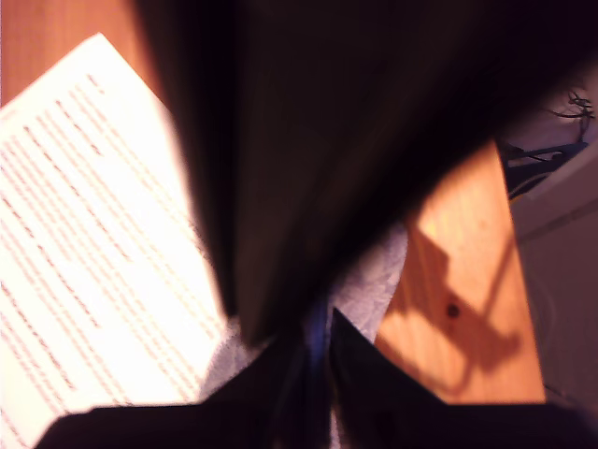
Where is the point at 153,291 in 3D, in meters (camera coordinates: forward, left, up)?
(0.202, 0.073, -0.030)

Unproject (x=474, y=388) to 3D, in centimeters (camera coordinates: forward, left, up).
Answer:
(19.2, -7.6, -7.2)

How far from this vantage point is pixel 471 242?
0.660ft

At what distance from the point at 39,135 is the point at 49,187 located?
1.12 inches

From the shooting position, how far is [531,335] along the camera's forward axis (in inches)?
7.65

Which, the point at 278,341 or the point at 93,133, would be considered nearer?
the point at 278,341

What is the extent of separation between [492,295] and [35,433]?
0.222 m

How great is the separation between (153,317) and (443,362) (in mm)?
136

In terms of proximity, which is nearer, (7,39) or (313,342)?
(313,342)

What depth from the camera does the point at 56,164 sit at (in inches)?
8.44

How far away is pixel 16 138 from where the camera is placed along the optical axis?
0.217 meters

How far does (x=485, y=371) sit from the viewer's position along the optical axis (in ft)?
0.632

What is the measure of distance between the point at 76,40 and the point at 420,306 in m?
0.223

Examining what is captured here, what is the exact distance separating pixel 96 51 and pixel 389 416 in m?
0.234

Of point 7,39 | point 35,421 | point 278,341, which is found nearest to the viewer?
point 278,341

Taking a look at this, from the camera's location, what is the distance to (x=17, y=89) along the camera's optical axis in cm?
22.1

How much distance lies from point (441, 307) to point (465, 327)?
0.014 meters

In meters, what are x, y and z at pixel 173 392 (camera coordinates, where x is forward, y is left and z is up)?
(0.194, 0.060, -0.074)

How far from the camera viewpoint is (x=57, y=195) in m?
0.212

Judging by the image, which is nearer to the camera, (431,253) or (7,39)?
(431,253)

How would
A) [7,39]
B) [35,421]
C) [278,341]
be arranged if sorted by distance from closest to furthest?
[278,341] < [35,421] < [7,39]

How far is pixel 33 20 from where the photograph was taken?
227 mm

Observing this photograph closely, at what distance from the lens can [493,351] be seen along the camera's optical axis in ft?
0.636
